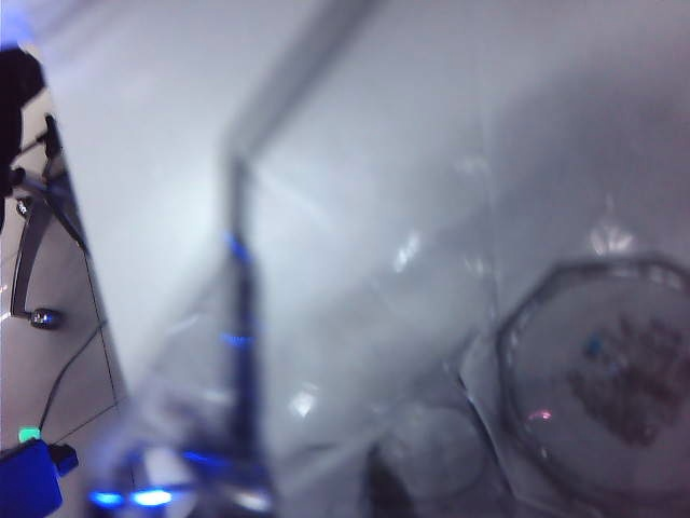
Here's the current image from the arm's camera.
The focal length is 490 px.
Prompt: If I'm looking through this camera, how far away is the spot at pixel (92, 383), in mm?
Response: 1053mm.

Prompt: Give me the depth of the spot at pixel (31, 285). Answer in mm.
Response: 1214mm.

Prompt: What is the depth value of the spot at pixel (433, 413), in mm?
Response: 134mm.

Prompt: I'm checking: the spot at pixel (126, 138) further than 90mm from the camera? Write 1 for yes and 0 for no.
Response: 1

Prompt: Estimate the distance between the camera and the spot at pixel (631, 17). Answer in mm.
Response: 138mm.

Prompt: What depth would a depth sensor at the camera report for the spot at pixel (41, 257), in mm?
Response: 1222mm.

